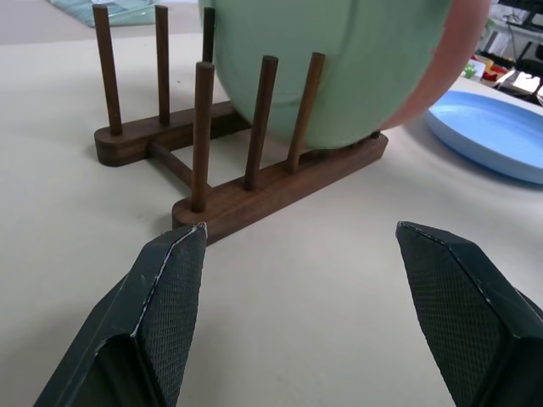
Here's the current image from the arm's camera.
Can you tell me whether the spot at (389, 35) or the spot at (483, 156) is closer to the camera?
Answer:
the spot at (389, 35)
Of the spot at (400, 191) and the spot at (474, 292), which one is farther from the camera?
Answer:
the spot at (400, 191)
What's the distance from my viewpoint to the spot at (495, 112), in m? No need to be exact.
Answer:
0.45 meters
So how far away from us is the spot at (91, 239) in this picture, in m? No need to be exact.
Answer:
0.18 meters
